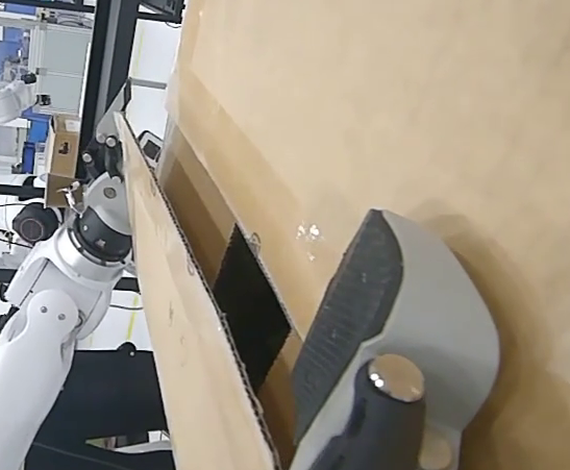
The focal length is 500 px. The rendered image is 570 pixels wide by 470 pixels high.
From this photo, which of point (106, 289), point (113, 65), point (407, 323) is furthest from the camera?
point (113, 65)

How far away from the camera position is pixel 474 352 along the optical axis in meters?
0.092

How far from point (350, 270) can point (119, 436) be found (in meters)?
0.808

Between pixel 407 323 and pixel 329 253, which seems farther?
pixel 329 253

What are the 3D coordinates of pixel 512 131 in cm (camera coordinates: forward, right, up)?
(10.3, 4.0, 1.8)

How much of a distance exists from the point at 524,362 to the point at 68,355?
0.486 metres

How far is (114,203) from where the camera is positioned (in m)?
0.426

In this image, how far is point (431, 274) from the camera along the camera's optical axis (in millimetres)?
96

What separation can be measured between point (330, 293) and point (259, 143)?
99 millimetres

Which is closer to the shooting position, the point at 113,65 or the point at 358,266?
the point at 358,266

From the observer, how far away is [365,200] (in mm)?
140

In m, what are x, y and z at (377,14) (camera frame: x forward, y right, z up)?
(0.133, 0.023, 0.054)

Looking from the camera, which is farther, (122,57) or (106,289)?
(122,57)

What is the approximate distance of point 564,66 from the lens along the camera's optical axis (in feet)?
0.308

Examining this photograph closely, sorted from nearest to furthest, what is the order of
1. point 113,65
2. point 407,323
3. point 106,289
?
point 407,323 < point 106,289 < point 113,65

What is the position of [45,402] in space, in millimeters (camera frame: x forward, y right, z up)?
(485, -239, -180)

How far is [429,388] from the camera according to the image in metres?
0.089

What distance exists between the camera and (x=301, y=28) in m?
0.166

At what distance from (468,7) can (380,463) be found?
0.086 meters

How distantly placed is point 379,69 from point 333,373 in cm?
7.9

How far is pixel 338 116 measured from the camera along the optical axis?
0.490 feet

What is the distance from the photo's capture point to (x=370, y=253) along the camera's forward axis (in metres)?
0.103

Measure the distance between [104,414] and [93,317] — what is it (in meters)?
0.363
